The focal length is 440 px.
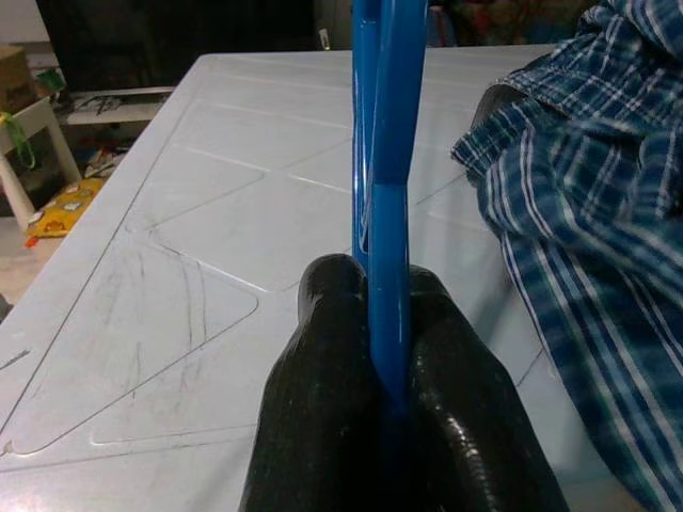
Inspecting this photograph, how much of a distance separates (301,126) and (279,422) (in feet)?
1.321

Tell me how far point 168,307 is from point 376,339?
0.586 ft

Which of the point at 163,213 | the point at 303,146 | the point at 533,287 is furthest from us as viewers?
the point at 303,146

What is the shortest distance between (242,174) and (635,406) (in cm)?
29.0

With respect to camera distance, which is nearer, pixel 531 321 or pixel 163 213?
pixel 531 321

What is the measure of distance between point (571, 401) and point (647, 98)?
180 millimetres

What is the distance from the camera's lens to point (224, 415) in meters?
0.168

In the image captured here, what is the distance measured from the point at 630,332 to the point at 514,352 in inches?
1.73

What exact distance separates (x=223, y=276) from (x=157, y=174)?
0.158 metres

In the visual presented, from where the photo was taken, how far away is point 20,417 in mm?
167

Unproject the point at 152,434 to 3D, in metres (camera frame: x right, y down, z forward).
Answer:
(-0.072, 0.066, 0.160)

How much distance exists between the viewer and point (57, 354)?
0.631ft

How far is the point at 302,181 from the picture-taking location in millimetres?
331

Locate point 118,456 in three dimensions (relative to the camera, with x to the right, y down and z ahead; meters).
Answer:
(-0.081, 0.071, 0.153)

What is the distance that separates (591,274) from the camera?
0.183 meters

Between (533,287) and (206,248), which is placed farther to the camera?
(206,248)

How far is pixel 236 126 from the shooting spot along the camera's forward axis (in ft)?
1.423

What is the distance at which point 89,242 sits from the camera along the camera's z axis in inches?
10.58

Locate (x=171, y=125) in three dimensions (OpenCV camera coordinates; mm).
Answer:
(-180, -135, 445)

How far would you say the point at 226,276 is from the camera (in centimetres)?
23.8

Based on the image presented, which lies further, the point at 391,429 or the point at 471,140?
the point at 471,140

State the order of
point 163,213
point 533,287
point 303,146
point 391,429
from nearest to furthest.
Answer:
point 391,429 → point 533,287 → point 163,213 → point 303,146

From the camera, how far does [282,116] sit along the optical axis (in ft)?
1.492
